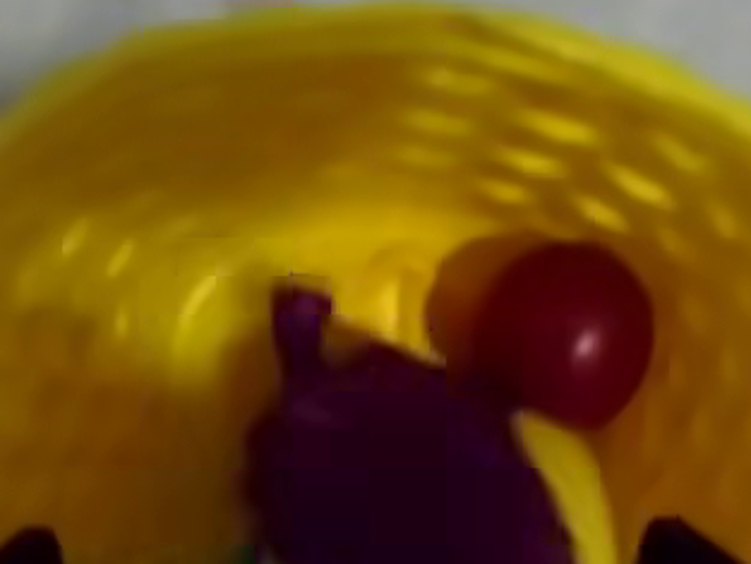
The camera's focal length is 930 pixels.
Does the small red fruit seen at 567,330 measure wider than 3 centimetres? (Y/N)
Y

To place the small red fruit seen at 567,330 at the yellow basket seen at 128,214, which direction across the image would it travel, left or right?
Left

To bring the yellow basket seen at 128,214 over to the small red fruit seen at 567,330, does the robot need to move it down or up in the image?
Down

